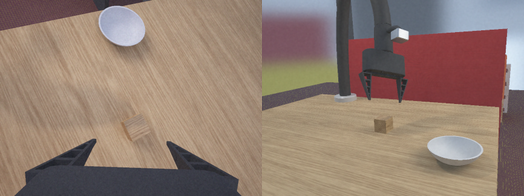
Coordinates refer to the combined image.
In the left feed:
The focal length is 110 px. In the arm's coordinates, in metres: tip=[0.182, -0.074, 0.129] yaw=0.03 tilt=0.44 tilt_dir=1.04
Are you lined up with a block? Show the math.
Block: pixel (135, 127)
Going straight down, the gripper lands at: (122, 136)
Offset right in the picture ≈ 0.015 m
Offset up in the picture ≈ 0.017 m
Picture right, in the arm's axes = (cos(yaw), sin(yaw)) = (cos(0.03), sin(0.03)) = (1.000, 0.030)
Picture up, in the arm's axes = (-sin(yaw), cos(yaw)) = (-0.030, 1.000)
Move = offset right × picture right + offset up × picture up = 0.015 × (1.000, 0.030) + 0.017 × (-0.030, 1.000) = (0.014, 0.017) m
Target = tip + move = (0.182, -0.074) + (0.014, 0.017) = (0.196, -0.057) m
Length of the move = √(0.014² + 0.017²) = 0.022 m
Lined up (within 0.02 m)? 0.022 ≥ 0.02, so no
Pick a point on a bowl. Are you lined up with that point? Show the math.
Bowl: pixel (121, 26)
Going straight down, the gripper lands at: (122, 136)
Offset right in the picture ≈ -0.014 m
Offset up in the picture ≈ 0.233 m
Picture right, in the arm's axes = (cos(yaw), sin(yaw)) = (cos(0.03), sin(0.03)) = (1.000, 0.030)
Picture up, in the arm's axes = (-sin(yaw), cos(yaw)) = (-0.030, 1.000)
Move = offset right × picture right + offset up × picture up = -0.014 × (1.000, 0.030) + 0.233 × (-0.030, 1.000) = (-0.021, 0.233) m
Target = tip + move = (0.182, -0.074) + (-0.021, 0.233) = (0.161, 0.159) m
Length of the move = √((-0.021)² + 0.233²) = 0.234 m
Lined up (within 0.02 m)? 0.234 ≥ 0.02, so no
